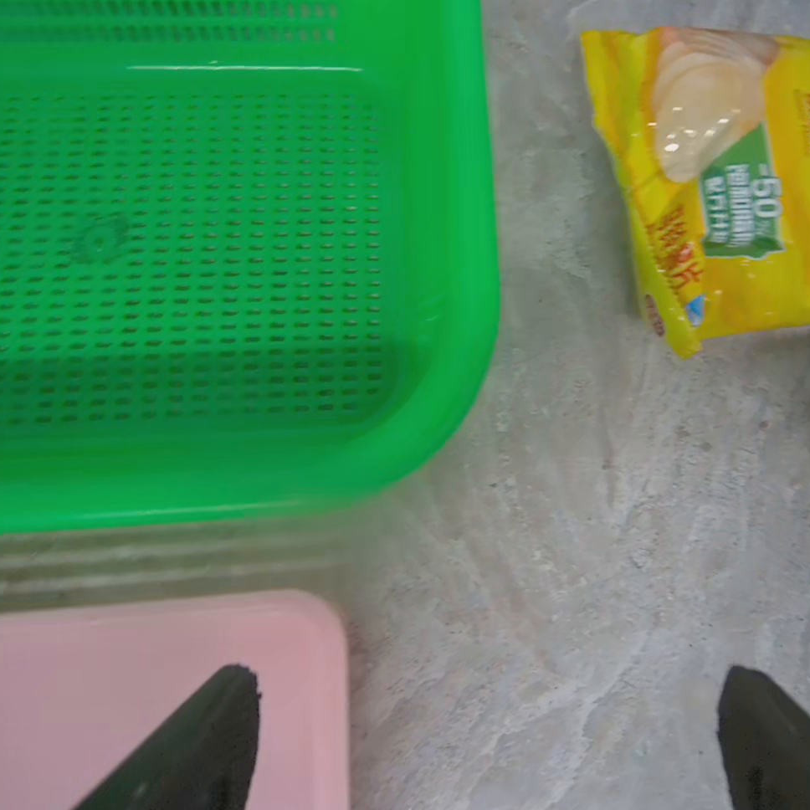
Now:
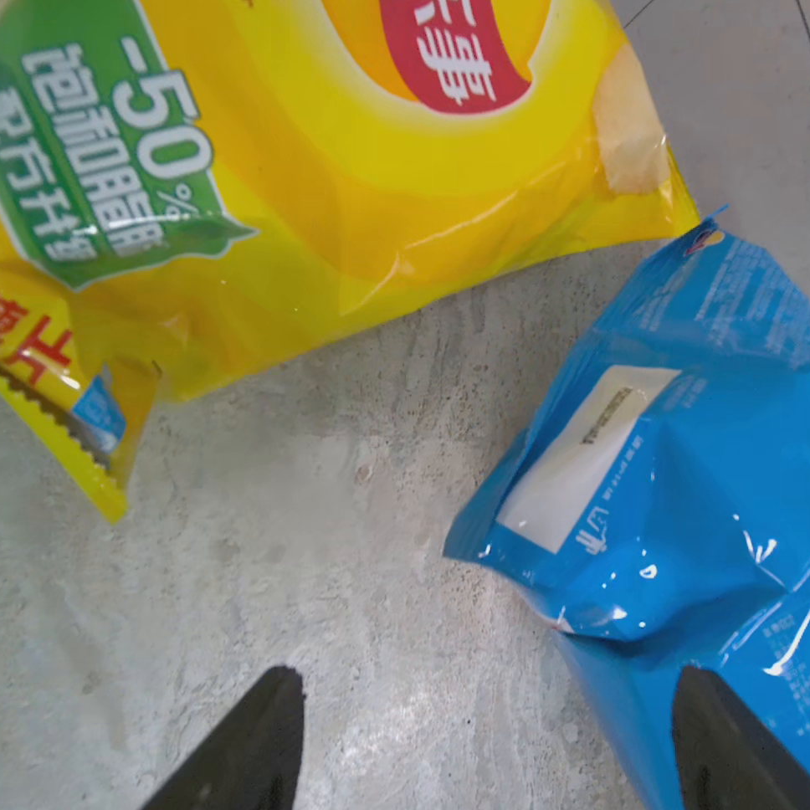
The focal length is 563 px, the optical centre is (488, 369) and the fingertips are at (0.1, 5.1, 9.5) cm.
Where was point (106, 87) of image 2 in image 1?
[750, 180]
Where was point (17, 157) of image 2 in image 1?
[714, 199]
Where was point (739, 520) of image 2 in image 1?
out of view
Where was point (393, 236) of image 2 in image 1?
out of view
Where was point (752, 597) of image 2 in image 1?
out of view
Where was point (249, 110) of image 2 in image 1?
[796, 199]
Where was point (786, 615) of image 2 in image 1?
out of view
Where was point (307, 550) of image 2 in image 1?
[723, 453]
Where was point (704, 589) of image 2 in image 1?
out of view
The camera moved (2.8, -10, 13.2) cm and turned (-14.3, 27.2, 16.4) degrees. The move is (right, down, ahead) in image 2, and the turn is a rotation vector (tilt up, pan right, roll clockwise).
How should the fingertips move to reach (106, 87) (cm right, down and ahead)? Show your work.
Match in image 1: (750, 180)
Lens distortion: small
With the camera's turn undone = (750, 180) rotated by (14.3, -27.2, -16.4) degrees = (396, -6)
Parallax in x = 396 - 106 = 290 px
Pixels from centre = 396 - 488 = -92 px
Depth = (focal length * move right - pixels from centre * move ahead) / parallax = (563 * 2.8 - (-92) * 13.2) / 290 = (1576.4 - (-1214.4)) / 290 = 2790.8 / 290 = 9.6 cm
Right of the camera ≈ -6.5 cm
Down from the camera ≈ -4.5 cm
Offset = (right, down, depth) - fingertips = (-6.5, -4.5, 9.6) - (0.1, 5.1, 9.5) = (-6.6, -9.6, 0.1) cm
If I closed now, would that point be between the fingertips? no
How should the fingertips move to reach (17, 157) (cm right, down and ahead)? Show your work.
Match in image 1: (714, 199)
Lens distortion: small
With the camera's turn undone = (714, 199) rotated by (14.3, -27.2, -16.4) degrees = (366, 19)
Parallax in x = 366 - 17 = 349 px
Pixels from centre = 366 - 488 = -122 px
Depth = (focal length * move right - pixels from centre * move ahead) / parallax = (563 * 2.8 - (-122) * 13.2) / 349 = (1576.4 - (-1610.4)) / 349 = 3186.8 / 349 = 9.1 cm
Right of the camera ≈ -7.7 cm
Down from the camera ≈ -3.2 cm
Offset = (right, down, depth) - fingertips = (-7.7, -3.2, 9.1) - (0.1, 5.1, 9.5) = (-7.8, -8.3, -0.4) cm
If I closed now, would that point be between the fingertips? no
